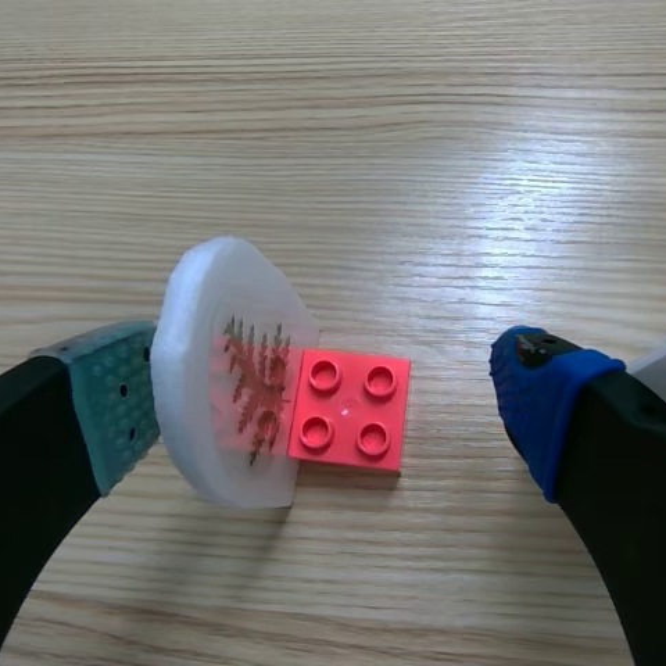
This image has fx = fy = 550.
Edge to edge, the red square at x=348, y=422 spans 3 cm.
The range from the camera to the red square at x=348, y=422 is 16 cm.
